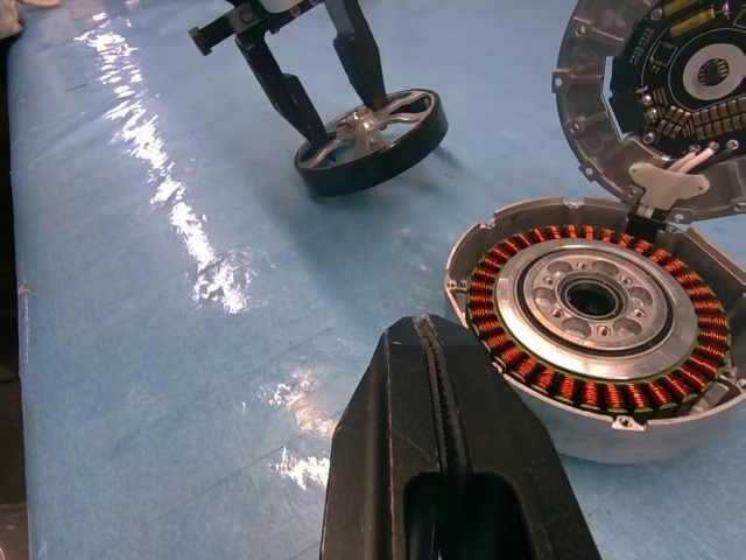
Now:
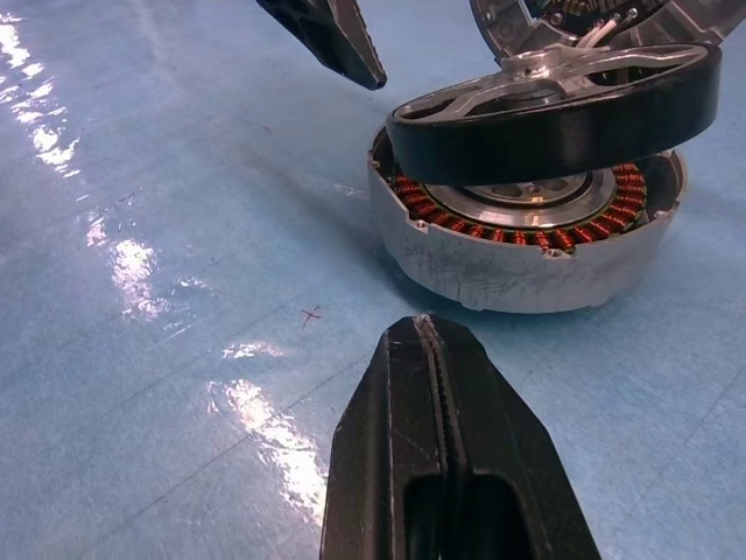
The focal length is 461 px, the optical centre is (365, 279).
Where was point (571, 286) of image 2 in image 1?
[639, 448]
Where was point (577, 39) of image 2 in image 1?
[670, 160]
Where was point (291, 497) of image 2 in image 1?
out of view
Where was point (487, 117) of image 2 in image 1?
moved
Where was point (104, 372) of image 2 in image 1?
[198, 458]
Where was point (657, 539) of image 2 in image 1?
out of view
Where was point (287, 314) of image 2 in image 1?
hidden
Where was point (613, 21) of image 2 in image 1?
[711, 150]
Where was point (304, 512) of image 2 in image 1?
out of view
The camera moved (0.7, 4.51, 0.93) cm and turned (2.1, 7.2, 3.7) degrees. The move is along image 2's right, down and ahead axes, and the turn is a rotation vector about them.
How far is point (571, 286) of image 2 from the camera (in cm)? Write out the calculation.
In image 1: (639, 448)
Lens distortion: small
Corrected for the turn = (639, 448) rotated by (-2.1, -7.2, -3.7) degrees = (579, 440)
Parallax in y = 440 − 286 = 154 px
Pixels from centre = 440 − 279 = 161 px
Depth = (focal length × move down − pixels from centre × move ahead) / parallax = (461 × 4.51 − 161 × 0.93) / 154 = (2079.11 − 149.73) / 154 = 1929.38 / 154 = 12.5 cm
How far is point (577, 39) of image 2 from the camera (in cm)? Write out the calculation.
In image 1: (670, 160)
Lens distortion: small
Corrected for the turn = (670, 160) rotated by (-2.1, -7.2, -3.7) degrees = (584, 169)
Parallax in y = 169 − 39 = 130 px
Pixels from centre = 169 − 279 = -110 px
Depth = (focal length × move down − pixels from centre × move ahead) / parallax = (461 × 4.51 − (-110) × 0.93) / 130 = (2079.11 − (-102.3)) / 130 = 2181.41 / 130 = 16.8 cm
